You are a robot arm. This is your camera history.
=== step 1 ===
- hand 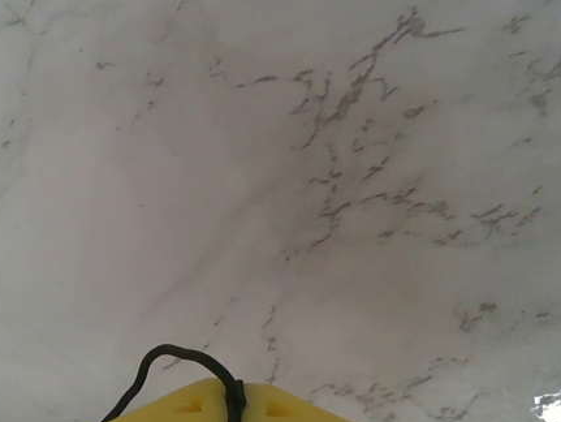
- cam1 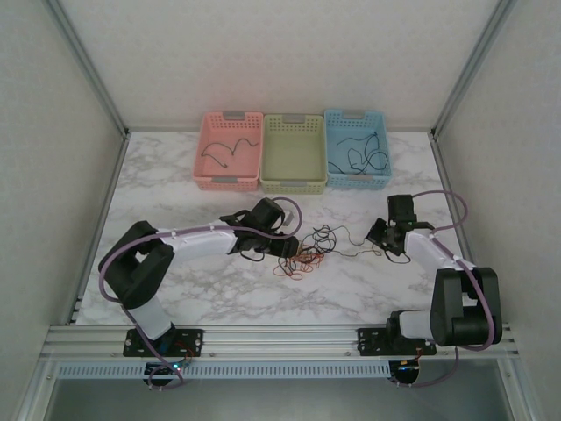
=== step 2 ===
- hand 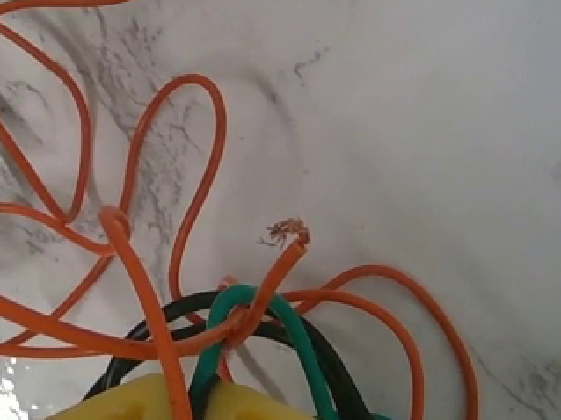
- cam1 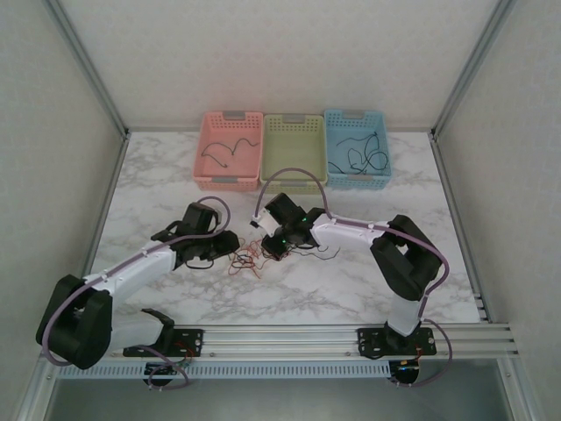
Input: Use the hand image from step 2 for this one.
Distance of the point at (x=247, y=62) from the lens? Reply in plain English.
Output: From where the picture was taken, the point at (x=247, y=62) is about 13.5cm away.
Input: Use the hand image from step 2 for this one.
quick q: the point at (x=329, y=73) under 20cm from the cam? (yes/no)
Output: yes
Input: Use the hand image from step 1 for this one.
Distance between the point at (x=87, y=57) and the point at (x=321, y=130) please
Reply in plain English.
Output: Going straight from the point at (x=87, y=57) to the point at (x=321, y=130) covers 6.0cm.
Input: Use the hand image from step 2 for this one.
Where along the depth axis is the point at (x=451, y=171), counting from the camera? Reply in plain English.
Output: By my estimate, the point at (x=451, y=171) is 13.4cm from the camera.
